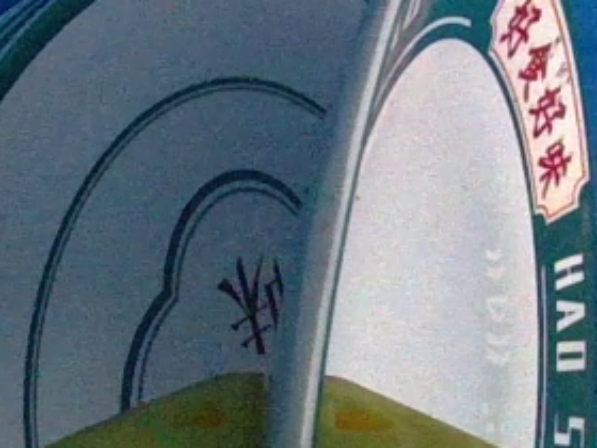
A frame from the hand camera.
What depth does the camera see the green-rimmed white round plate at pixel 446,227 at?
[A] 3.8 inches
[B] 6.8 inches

B

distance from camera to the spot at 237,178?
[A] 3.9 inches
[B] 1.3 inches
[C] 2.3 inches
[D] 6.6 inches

D

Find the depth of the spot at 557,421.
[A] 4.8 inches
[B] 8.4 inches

B

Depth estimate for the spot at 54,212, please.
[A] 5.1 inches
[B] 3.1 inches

A

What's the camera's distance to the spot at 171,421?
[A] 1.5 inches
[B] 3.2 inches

B

